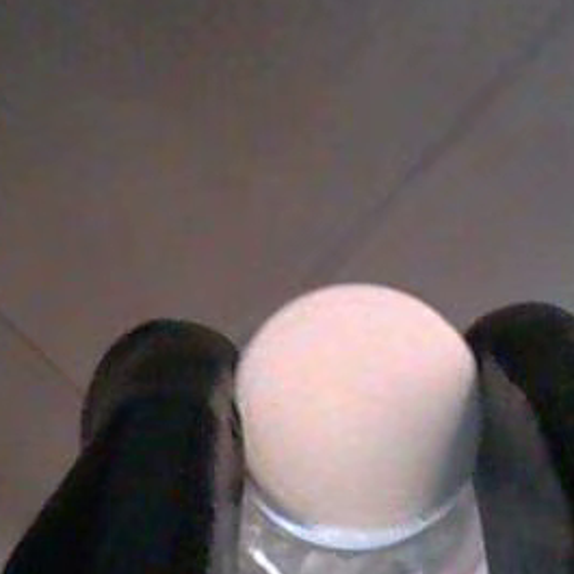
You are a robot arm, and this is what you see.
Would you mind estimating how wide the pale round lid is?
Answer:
2.5 centimetres
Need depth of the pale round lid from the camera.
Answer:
9.0 centimetres
